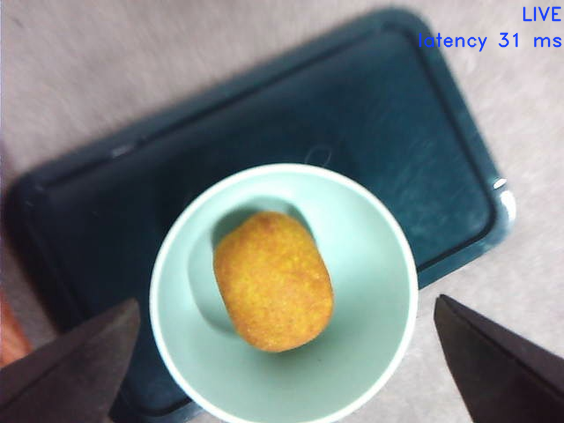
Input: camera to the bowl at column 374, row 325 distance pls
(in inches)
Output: 8.2
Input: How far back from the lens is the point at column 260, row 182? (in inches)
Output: 8.1
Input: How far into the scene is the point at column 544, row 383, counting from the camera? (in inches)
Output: 3.0
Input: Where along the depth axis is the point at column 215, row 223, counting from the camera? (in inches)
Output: 8.6
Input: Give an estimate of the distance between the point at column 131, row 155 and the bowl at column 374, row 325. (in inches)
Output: 6.5
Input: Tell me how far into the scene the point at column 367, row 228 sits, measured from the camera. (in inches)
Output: 8.2
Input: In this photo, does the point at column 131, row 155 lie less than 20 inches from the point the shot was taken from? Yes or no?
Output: Yes
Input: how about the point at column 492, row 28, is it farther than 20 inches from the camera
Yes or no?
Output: No
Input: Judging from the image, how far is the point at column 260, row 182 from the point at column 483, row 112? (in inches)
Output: 6.2
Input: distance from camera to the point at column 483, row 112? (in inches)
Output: 10.2
